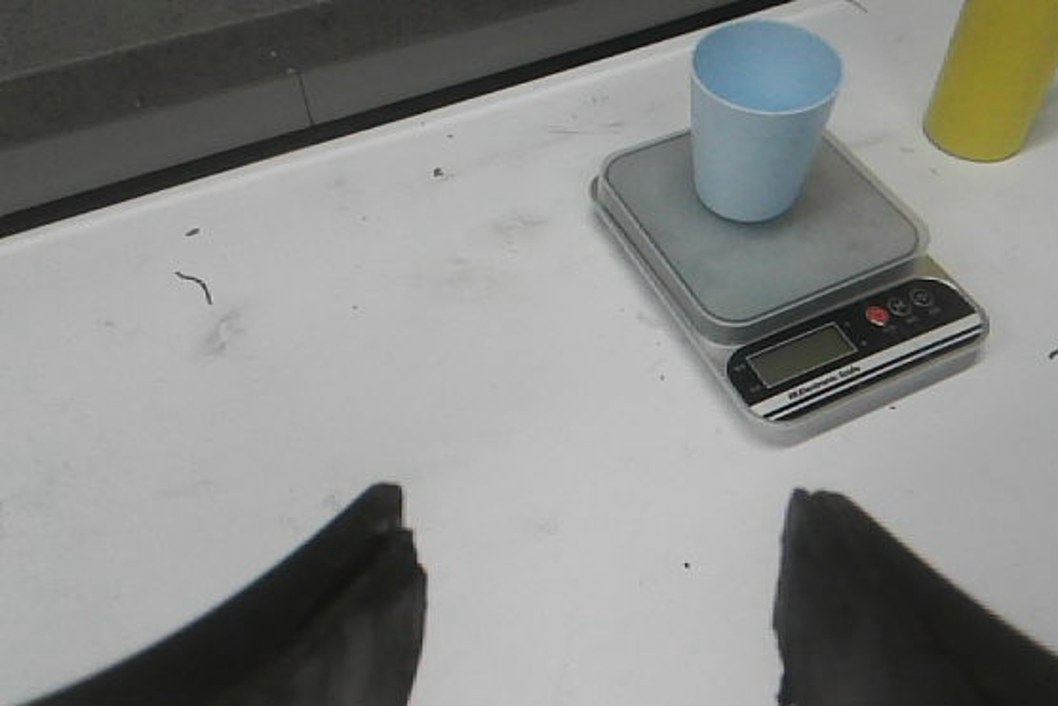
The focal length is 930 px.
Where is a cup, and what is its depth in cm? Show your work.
Location: (767, 77)
Endpoints: (718, 213), (782, 23)
Apparent size = √((782 - 718)² + (213 - 23)²) = 200 px
Real size ≈ 10.0 cm
Depth = focal length · real size / apparent size = 930 · 10.0 / 200 = 46.5 cm
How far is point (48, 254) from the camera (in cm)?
53.3
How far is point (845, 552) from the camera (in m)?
0.10
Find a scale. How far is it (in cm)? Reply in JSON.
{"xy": [819, 309], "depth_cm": 48.2}
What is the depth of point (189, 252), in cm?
53.5
